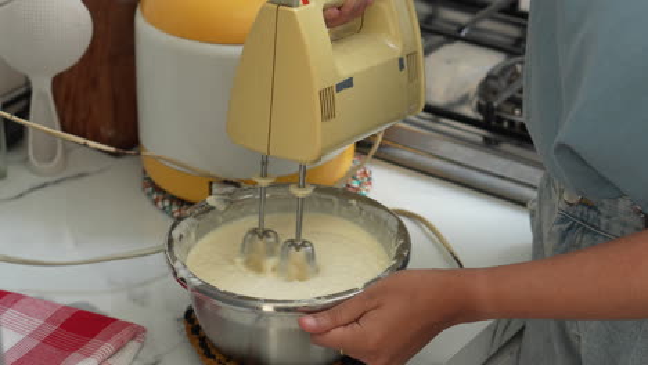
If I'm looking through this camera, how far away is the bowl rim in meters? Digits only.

1.29

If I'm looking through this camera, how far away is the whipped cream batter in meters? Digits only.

1.49

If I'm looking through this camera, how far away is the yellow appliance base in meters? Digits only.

1.58

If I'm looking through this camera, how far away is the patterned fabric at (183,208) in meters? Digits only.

1.61

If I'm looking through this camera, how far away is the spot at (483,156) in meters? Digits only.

1.73

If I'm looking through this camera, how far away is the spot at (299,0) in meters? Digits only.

1.30

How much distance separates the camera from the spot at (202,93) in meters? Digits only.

1.51

